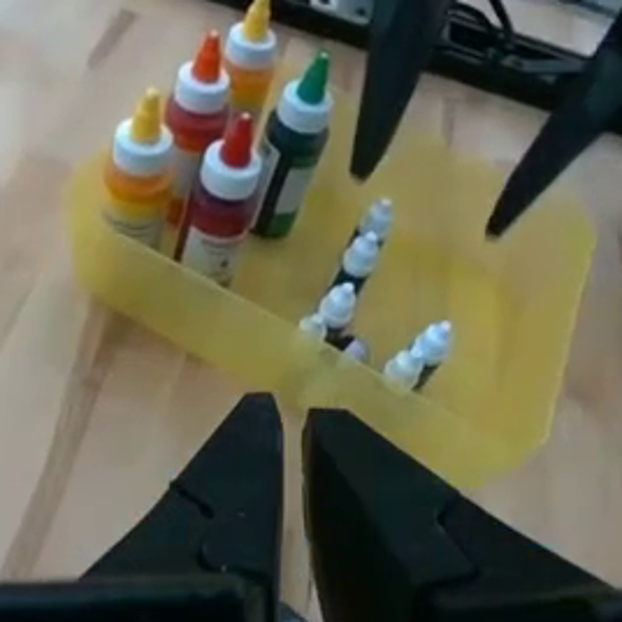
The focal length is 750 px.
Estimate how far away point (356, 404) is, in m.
0.36
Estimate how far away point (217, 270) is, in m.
0.40
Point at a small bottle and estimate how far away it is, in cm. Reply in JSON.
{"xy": [135, 175], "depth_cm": 35.1}
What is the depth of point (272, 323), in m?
0.35
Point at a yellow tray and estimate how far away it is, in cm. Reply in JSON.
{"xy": [237, 323], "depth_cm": 35.9}
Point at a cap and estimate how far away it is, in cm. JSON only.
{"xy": [233, 165], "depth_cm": 35.1}
